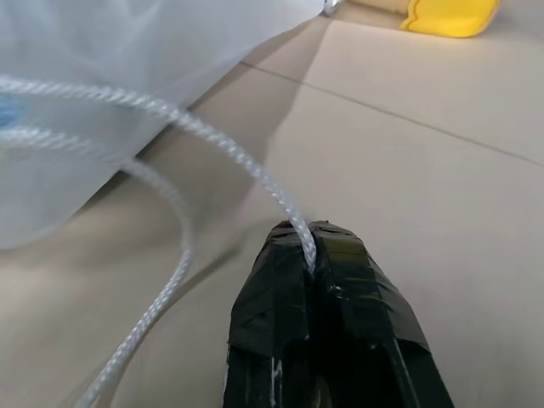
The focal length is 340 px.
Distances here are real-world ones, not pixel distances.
Question: Any idea how far the spot at 472,39 is from the spot at 115,266?
Answer: 25.2 cm.

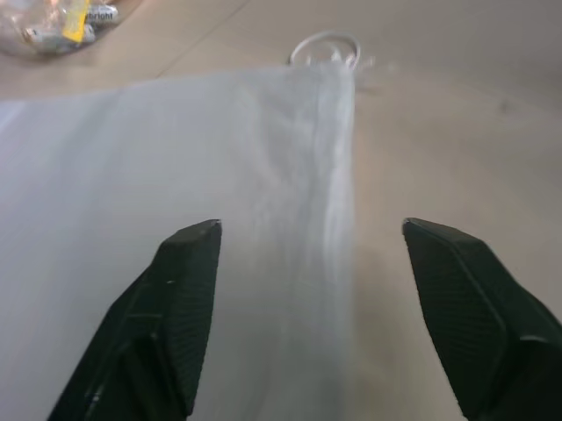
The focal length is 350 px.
Question: Any idea how far the spot at 242,74 is from the spot at 324,61?
Answer: 5.1 cm.

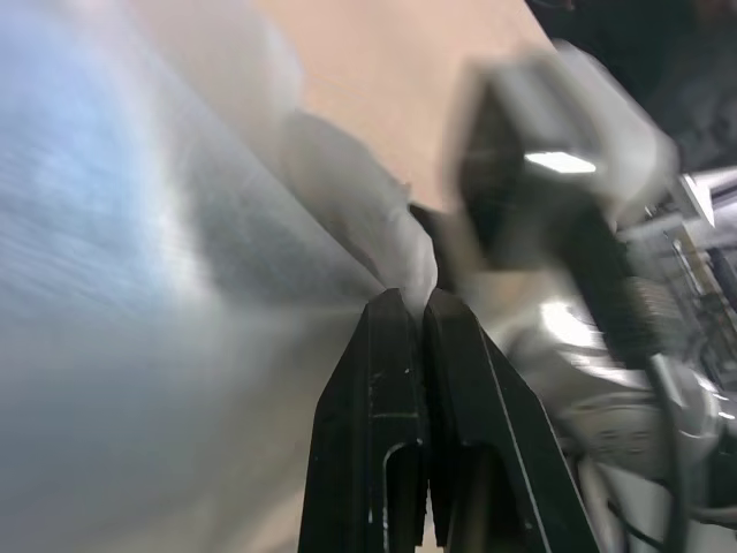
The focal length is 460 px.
Question: Any idea how far the spot at 522,98 is from the spot at 616,187?
Answer: 2.8 cm.

